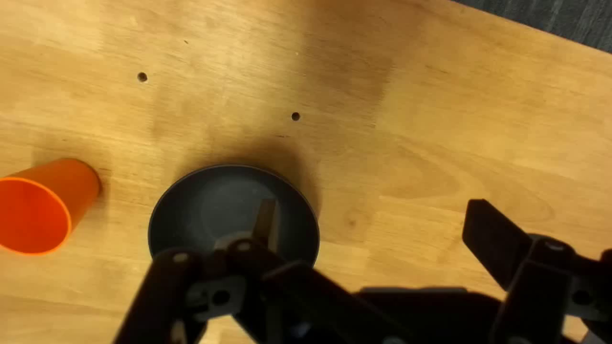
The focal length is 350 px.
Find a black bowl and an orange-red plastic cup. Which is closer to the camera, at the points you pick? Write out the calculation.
Black bowl: pixel (207, 208), depth ≈ 40.4 cm
Orange-red plastic cup: pixel (48, 220), depth ≈ 36.0 cm
Comparison: 36.0 < 40.4
Closer to the camera: orange-red plastic cup
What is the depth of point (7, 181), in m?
0.318
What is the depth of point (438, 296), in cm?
9.4
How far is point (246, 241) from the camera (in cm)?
11.6
